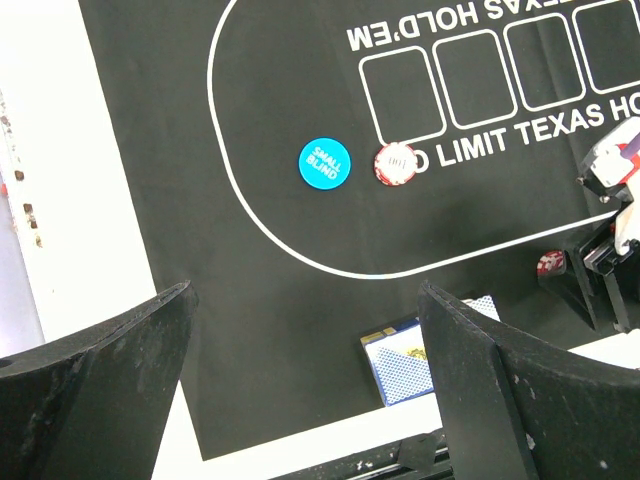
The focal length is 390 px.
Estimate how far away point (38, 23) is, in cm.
36.7
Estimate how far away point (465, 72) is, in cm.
39.8
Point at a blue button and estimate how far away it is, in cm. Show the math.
Pixel: (325, 160)
Edges: (299, 164), (350, 164)
Size in the image = 350 − 299 = 51 px
Real size ≈ 5.0 cm
Distance = focal length × real size / size in the image = 390 × 5.0 / 51 = 38.2 cm
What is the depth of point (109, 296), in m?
0.367
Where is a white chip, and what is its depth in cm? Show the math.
Pixel: (396, 160)
Edges: (374, 164), (417, 164)
Size in the image = 417 − 374 = 43 px
Real size ≈ 4.2 cm
Distance = focal length × real size / size in the image = 390 × 4.2 / 43 = 38.1 cm
